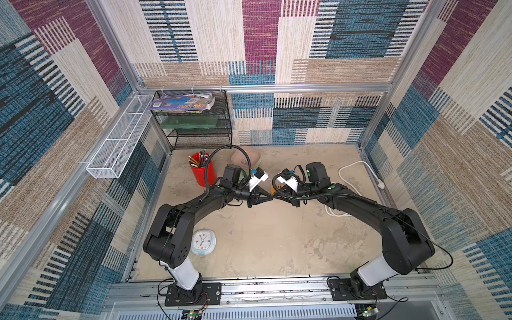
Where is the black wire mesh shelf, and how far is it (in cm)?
(211, 127), 95.1 cm
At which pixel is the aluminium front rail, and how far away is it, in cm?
(418, 299), 76.0 cm
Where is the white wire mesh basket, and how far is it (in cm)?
(106, 163), 70.6 cm
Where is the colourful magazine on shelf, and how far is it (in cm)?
(196, 103), 83.0 cm
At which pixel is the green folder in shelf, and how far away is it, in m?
(172, 122), 1.008 m
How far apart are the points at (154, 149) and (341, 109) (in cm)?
104.1
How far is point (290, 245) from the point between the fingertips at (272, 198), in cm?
22.9
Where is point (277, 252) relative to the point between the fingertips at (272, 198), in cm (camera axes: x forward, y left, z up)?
2.5, -2.0, -22.9
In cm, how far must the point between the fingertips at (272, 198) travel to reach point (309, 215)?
24.7
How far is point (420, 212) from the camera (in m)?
0.84
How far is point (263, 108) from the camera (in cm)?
108.1
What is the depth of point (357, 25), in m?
0.77
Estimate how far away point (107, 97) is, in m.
0.78
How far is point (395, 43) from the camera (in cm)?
82.9
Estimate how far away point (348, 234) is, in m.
0.89
